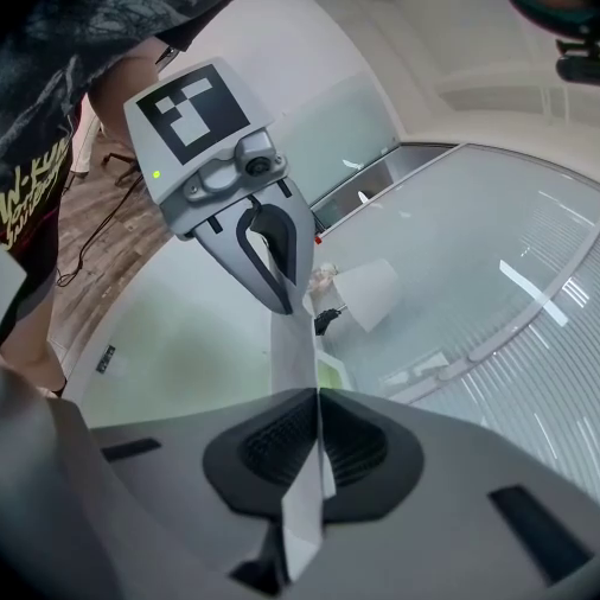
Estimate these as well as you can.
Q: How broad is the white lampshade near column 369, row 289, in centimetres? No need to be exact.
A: Probably around 14 centimetres.
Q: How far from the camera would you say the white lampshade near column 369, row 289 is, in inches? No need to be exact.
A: The white lampshade near column 369, row 289 sits about 16 inches away.
